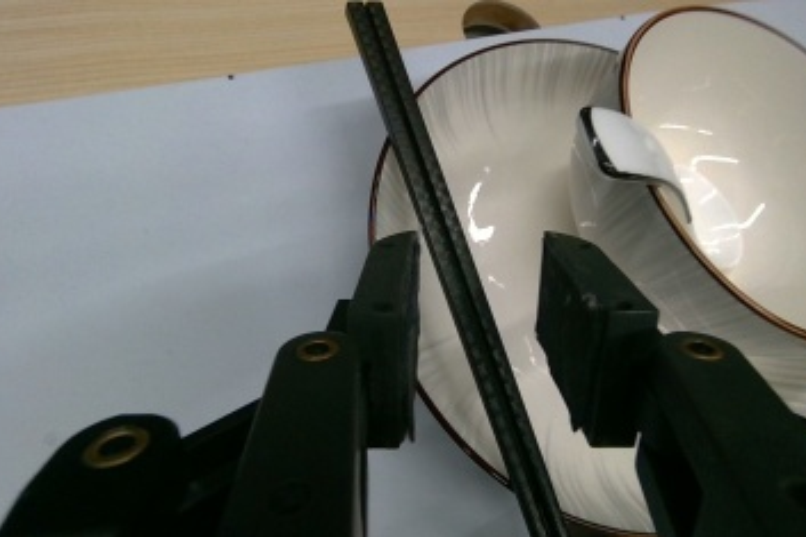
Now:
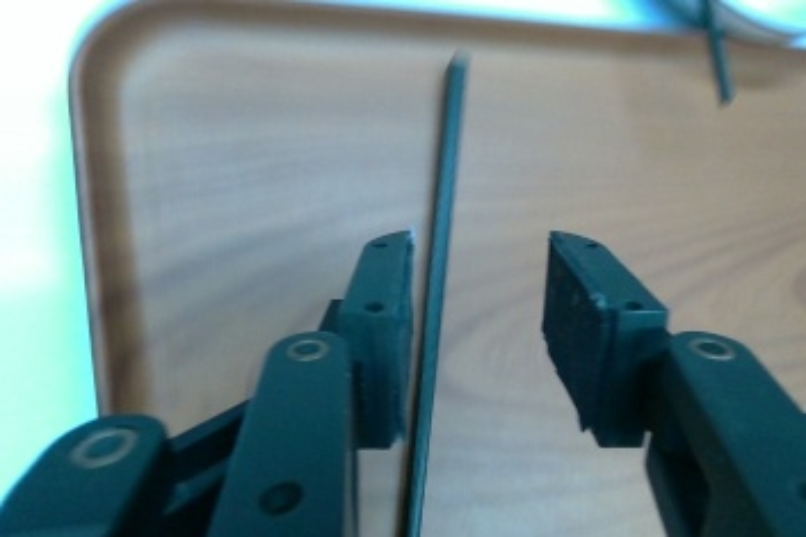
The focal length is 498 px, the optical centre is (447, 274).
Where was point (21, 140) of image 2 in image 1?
out of view
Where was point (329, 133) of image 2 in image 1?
out of view
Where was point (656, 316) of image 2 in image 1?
on the gripper
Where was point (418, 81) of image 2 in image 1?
out of view
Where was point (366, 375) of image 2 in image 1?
on the gripper
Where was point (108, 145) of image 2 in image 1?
out of view
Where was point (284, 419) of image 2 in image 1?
on the gripper
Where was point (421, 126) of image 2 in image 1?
out of view
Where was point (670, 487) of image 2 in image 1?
on the gripper
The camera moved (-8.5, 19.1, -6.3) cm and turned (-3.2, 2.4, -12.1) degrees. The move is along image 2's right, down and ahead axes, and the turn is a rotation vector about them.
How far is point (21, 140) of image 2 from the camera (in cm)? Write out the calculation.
Match in image 1: out of view, so can't triangulate
Estimated depth ~ 12.4 cm
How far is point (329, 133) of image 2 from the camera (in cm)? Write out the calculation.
Match in image 1: out of view, so can't triangulate
Estimated depth ~ 15.4 cm
